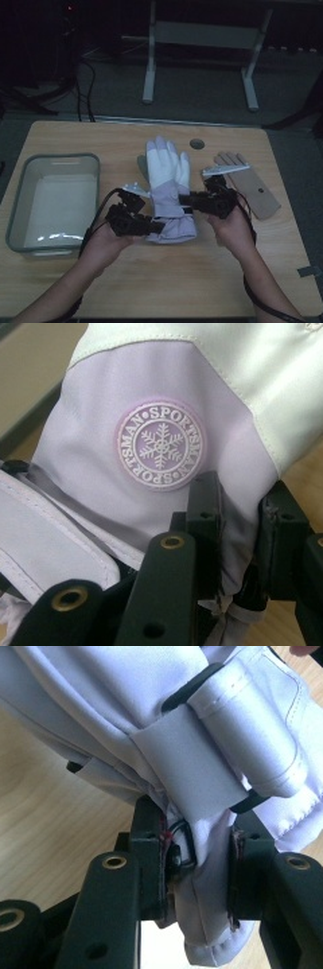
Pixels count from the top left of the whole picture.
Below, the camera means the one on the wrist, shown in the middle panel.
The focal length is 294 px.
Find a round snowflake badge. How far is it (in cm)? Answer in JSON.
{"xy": [160, 446], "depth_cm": 9.3}
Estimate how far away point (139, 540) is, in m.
0.110
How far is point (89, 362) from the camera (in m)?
0.089
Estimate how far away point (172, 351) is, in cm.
8.4
